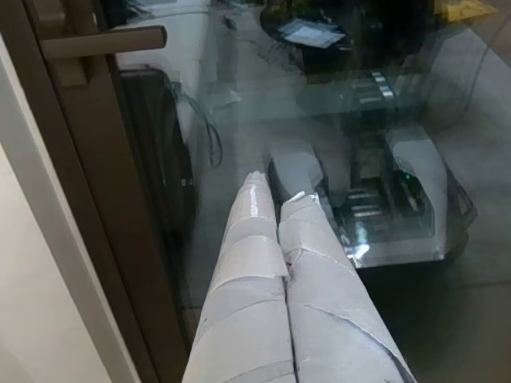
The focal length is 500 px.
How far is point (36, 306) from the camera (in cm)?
60.4
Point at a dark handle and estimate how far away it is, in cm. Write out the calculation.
Location: (100, 41)
Opposite edges: (43, 50), (167, 36)
Size in the image = √((167 - 43)² + (50 - 36)²) = 125 px
Actual size ≈ 11.8 cm
Depth = focal length × actual size / size in the image = 500 × 11.8 / 125 = 47.2 cm
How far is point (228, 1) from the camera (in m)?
0.505
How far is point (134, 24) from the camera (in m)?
0.507
